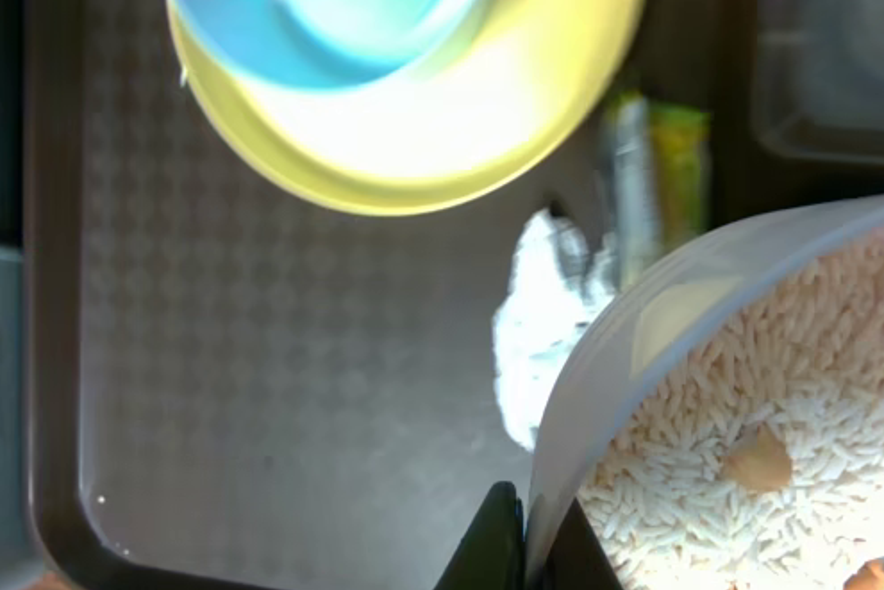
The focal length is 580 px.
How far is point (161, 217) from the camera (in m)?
0.255
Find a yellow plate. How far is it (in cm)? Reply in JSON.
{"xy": [404, 147], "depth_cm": 23.5}
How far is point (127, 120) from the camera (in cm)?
25.3
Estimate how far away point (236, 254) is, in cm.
25.2
